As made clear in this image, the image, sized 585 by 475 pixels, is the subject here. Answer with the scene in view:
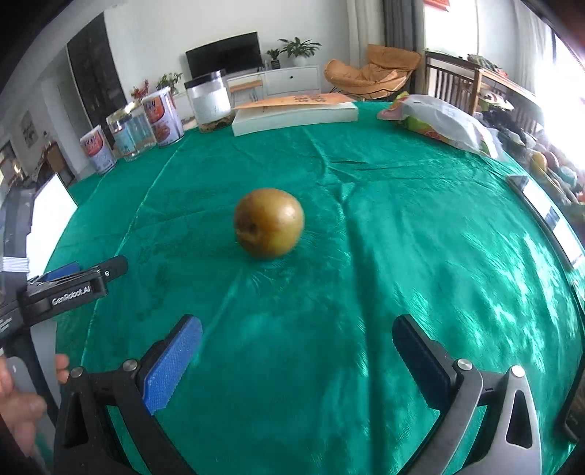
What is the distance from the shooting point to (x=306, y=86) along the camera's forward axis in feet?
6.75

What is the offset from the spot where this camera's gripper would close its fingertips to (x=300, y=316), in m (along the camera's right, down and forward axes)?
(0.002, 0.003, 0.006)

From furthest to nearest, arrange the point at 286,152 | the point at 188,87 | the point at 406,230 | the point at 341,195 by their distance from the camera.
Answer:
the point at 188,87 → the point at 286,152 → the point at 341,195 → the point at 406,230

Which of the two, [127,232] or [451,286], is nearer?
[451,286]

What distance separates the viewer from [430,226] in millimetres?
167

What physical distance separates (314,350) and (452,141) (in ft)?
1.11

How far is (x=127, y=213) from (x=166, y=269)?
0.15 m

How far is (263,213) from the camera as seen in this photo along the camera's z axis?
0.14 metres

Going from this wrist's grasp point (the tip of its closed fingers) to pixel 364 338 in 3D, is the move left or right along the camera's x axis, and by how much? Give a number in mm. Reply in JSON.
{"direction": "right", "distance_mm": 39}

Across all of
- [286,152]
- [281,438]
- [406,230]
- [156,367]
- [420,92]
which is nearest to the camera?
[156,367]

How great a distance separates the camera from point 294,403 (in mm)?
102

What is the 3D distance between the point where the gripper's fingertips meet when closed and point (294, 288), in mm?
22

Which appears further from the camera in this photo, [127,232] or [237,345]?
[127,232]

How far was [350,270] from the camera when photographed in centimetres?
15.1

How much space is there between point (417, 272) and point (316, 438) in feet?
0.41

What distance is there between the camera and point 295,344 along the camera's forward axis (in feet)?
0.41

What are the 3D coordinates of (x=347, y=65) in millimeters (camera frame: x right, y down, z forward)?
(445, -1616, 1433)

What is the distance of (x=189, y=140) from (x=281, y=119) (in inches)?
7.53

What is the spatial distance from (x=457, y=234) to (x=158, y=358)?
8.68 inches

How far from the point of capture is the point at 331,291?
0.14 meters

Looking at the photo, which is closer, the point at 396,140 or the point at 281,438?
the point at 281,438

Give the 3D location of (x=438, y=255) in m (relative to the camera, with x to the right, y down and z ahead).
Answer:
(0.109, 0.004, 0.148)

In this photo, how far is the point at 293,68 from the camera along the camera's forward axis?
1.89m

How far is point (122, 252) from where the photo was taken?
19.2cm

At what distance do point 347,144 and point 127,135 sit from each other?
17.64 inches

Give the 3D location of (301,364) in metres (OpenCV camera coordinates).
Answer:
(0.003, 0.064, 0.116)

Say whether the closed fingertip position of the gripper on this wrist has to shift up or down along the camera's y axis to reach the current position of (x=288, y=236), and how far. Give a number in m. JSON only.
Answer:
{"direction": "up", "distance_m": 0.046}
